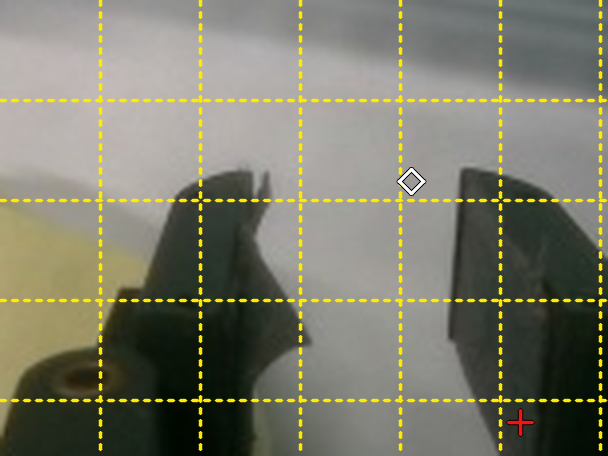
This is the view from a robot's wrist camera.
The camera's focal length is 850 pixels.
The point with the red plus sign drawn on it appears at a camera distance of 8 centimetres.
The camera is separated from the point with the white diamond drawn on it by 15 centimetres.
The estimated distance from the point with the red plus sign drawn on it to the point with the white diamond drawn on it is 8 centimetres.
